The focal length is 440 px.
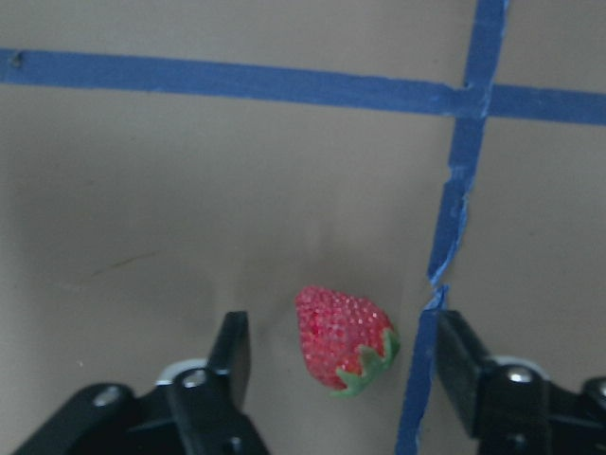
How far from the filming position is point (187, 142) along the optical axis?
13.9cm

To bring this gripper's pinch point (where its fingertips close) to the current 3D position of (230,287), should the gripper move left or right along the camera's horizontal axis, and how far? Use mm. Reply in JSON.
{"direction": "left", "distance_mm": 39}

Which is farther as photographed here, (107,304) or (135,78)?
(107,304)

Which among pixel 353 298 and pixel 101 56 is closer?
pixel 101 56

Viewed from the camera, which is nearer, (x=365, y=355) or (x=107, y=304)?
(x=365, y=355)

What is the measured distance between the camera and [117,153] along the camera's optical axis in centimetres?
13.9

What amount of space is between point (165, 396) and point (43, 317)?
8.3 cm

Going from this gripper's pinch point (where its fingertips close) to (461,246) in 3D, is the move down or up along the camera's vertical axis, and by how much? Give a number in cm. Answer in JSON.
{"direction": "up", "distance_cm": 3.1}

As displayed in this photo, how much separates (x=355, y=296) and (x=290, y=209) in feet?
0.13

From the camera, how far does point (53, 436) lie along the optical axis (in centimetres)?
8.8

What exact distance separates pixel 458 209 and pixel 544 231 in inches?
1.28

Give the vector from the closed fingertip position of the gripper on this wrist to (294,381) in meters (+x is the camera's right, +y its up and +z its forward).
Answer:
(-0.018, -0.020, 0.009)

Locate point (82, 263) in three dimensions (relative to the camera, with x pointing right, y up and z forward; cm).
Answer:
(-7.7, -1.3, 15.0)

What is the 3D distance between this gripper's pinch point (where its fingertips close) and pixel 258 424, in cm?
5.3

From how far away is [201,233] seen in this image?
148 mm

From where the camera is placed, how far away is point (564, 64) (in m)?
0.14

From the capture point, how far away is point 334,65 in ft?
0.44

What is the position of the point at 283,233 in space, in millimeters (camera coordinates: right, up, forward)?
(-9, -3, 149)

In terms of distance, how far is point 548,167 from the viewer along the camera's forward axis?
0.478 feet

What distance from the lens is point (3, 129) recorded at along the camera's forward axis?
0.14 m

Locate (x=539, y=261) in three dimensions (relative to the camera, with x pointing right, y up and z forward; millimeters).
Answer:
(81, -12, 156)

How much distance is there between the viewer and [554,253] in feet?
0.51

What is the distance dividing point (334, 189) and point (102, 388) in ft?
0.28

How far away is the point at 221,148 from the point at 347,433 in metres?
0.12
